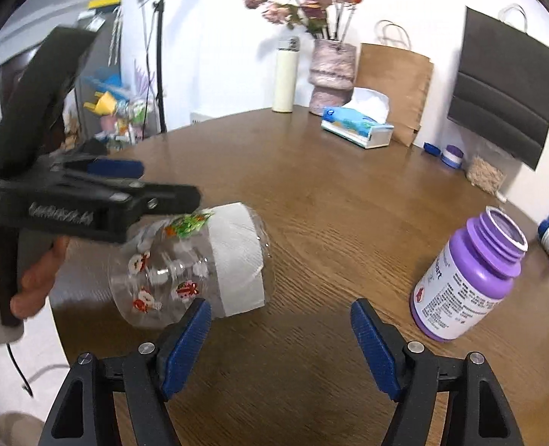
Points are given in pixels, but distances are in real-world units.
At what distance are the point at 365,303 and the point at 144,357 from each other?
9.6 cm

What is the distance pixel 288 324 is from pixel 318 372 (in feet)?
0.131

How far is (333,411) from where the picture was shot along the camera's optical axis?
4.03 inches

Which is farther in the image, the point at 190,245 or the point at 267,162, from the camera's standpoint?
the point at 267,162

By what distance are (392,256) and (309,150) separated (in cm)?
25.1

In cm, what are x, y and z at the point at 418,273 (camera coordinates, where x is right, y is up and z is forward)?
(13.9, -4.7, 19.2)

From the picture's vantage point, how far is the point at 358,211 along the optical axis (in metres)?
0.261

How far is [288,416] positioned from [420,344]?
0.089 meters

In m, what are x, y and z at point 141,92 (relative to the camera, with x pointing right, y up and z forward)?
(-1.150, 1.141, 1.550)

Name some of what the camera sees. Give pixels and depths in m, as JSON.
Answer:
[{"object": "wooden table", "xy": [322, 207], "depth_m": 0.261}]

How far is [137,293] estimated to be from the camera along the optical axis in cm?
10.4

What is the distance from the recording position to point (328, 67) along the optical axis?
52.2 centimetres

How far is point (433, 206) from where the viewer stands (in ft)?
0.967

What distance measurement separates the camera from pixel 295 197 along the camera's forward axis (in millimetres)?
272

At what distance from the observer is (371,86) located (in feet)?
1.735

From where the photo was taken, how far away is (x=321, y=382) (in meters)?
0.118

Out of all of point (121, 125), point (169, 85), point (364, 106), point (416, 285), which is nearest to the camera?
point (416, 285)

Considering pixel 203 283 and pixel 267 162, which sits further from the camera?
pixel 267 162
